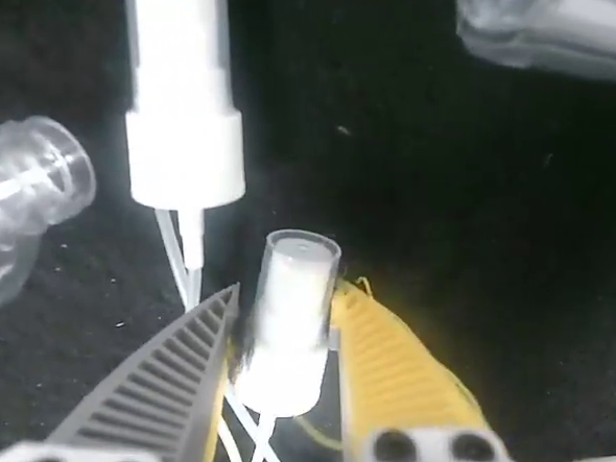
> Camera-to-point (516, 188) range?
Approx. 12.3 cm.
> At what distance from the camera does point (112, 69) appear?
Approx. 11.6 cm.
> Where along the depth axis is point (42, 341), counting from the camera?
Approx. 14.9 cm.
> Point (522, 200) — depth?
Approx. 12.4 cm.
